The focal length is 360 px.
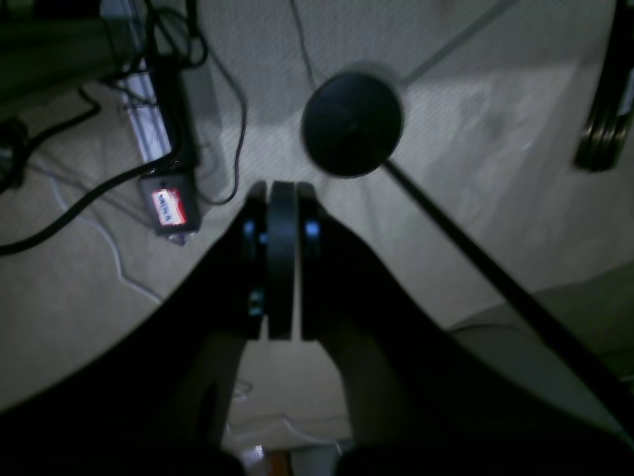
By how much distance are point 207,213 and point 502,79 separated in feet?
2.289

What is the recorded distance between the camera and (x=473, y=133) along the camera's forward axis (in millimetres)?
837

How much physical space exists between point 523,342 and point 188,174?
1.158 m

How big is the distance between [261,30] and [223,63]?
0.090 metres

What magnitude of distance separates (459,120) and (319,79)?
0.327 meters

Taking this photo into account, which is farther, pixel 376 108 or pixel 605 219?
pixel 605 219

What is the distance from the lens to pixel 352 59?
27.74 inches

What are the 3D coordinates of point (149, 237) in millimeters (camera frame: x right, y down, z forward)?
(-397, -1, 828)

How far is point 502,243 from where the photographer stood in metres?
1.033

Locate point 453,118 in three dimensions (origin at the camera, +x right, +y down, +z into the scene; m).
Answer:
(0.292, -0.259, 0.808)

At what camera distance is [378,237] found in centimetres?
96.8

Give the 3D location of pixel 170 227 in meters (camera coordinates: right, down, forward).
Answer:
(-0.317, -0.022, 0.759)

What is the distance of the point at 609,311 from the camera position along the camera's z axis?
51.10 inches

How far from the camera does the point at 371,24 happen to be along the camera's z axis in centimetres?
67.8

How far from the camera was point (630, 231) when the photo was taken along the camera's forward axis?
1.101 metres

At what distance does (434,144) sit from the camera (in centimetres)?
83.1

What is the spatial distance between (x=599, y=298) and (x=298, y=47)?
1.242m

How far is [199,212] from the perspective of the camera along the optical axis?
0.762m

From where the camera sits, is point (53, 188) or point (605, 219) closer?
point (53, 188)

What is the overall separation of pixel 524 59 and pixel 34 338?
134.8cm
